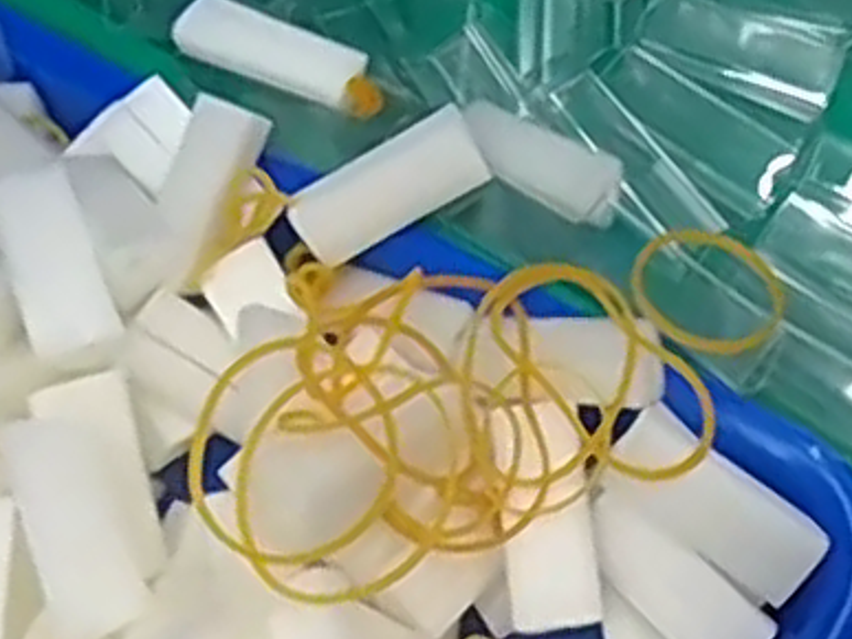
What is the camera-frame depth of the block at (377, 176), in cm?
30.8
